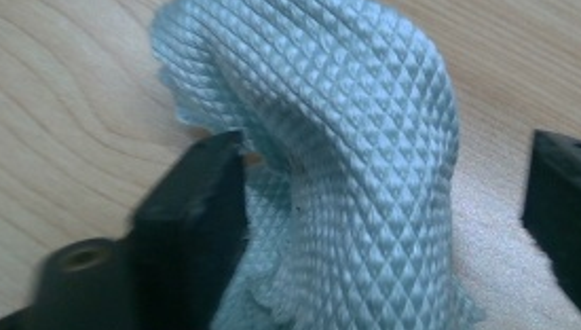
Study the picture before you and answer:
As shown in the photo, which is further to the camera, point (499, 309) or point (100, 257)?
point (499, 309)

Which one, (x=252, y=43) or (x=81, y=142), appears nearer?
(x=252, y=43)

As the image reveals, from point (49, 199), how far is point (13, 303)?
0.091 feet

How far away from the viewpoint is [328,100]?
82mm

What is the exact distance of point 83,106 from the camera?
14.5 cm

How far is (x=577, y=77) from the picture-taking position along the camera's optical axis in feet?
0.461

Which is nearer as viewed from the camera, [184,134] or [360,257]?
[360,257]

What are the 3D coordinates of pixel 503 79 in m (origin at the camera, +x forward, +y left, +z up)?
(0.142, -0.070, 0.028)

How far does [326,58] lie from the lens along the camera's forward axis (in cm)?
8.4

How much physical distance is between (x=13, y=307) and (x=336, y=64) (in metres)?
0.108

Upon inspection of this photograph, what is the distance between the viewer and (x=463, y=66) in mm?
144

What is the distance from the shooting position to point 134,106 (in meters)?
0.145

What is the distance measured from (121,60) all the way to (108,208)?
0.047m

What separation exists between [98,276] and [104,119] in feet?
0.288

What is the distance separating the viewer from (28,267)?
13.4 centimetres

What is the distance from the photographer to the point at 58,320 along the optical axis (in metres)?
0.060

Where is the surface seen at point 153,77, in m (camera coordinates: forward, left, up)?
(0.147, 0.042, 0.027)
